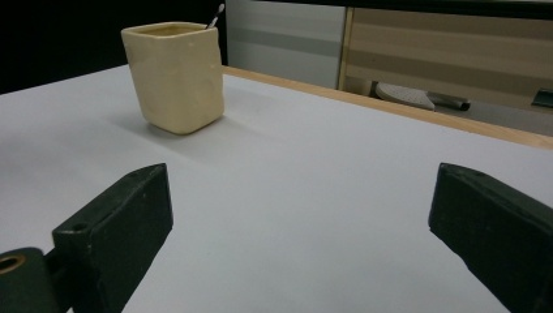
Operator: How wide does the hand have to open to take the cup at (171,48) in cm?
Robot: I'd say 10 cm.
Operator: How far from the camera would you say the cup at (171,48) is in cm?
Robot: The camera is 27 cm from the cup at (171,48).
